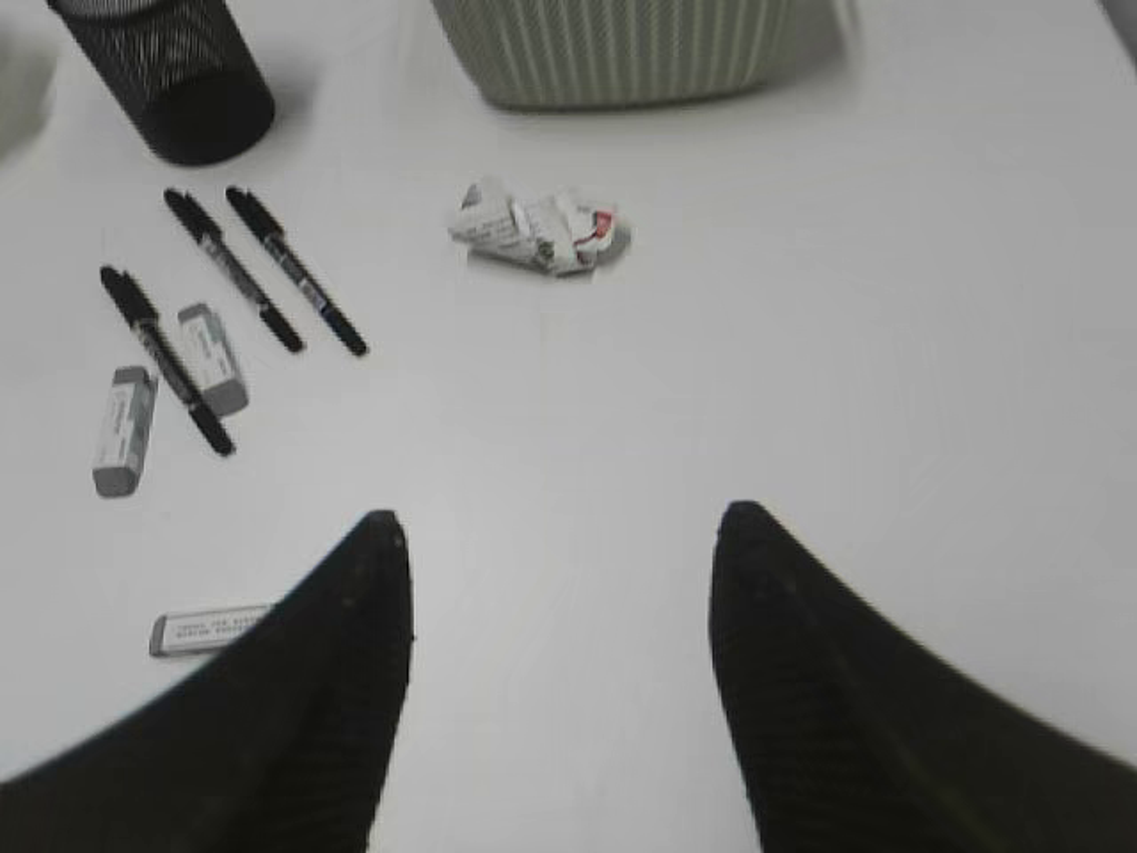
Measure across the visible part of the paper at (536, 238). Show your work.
True span ≈ 3.6 cm
Edge pixels: (528, 269), (549, 196)
Span in the image = √((549 − 528)² + (269 − 196)²) = 76 px
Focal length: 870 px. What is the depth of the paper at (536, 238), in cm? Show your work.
Depth = focal length × true span ÷ span in the image = 870 × 3.6 ÷ 76 = 41.2 cm
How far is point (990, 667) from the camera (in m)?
0.309
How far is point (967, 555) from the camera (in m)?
0.330
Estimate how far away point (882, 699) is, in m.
0.075
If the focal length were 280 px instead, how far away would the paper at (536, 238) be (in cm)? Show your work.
Depth = focal length × true span ÷ span in the image = 280 × 3.6 ÷ 76 = 13.3 cm
